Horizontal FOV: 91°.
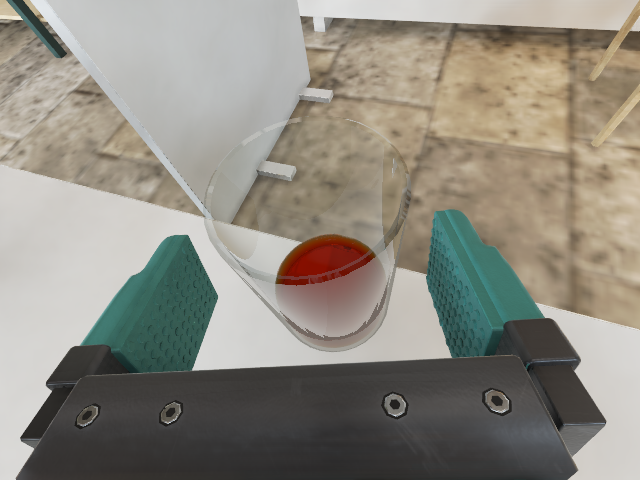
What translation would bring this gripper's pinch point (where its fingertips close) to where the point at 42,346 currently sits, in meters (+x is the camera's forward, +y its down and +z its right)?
(0.112, 0.075, -0.213)

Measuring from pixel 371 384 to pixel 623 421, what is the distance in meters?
0.211

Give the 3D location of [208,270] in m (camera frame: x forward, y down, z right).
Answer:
(0.257, 0.025, -0.092)

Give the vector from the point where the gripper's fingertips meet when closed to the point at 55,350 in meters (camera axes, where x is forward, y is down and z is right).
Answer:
(0.109, 0.077, -0.201)

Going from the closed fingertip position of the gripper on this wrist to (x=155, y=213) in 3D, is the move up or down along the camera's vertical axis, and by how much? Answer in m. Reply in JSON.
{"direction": "up", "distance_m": 0.033}

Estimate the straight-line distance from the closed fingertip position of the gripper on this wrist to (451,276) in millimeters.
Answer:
55

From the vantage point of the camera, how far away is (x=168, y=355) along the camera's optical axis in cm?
10.3

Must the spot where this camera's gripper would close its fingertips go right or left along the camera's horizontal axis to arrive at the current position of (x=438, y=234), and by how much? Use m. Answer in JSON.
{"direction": "right", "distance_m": 0.045}

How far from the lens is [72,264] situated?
10.94 inches

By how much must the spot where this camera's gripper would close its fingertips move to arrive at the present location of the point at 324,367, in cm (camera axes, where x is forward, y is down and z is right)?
(-6.7, 1.9, 0.4)

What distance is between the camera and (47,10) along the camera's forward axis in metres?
0.554

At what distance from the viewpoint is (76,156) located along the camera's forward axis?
1.578 metres

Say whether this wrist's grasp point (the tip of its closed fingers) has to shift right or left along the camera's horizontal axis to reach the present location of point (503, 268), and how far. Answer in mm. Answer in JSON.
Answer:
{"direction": "right", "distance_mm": 54}

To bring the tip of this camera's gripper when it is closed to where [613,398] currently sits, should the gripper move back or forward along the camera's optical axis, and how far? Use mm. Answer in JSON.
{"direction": "forward", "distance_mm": 50}

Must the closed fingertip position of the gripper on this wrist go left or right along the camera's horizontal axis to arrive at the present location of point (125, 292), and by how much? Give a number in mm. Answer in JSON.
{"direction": "left", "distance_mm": 60}

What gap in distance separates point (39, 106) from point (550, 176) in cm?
267.2

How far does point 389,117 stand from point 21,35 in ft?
9.555

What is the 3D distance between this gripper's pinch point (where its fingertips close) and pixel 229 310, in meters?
0.134

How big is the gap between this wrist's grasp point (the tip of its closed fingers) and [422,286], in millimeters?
127

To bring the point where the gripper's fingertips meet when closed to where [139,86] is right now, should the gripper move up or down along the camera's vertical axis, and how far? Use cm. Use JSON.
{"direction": "up", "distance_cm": 37.1}
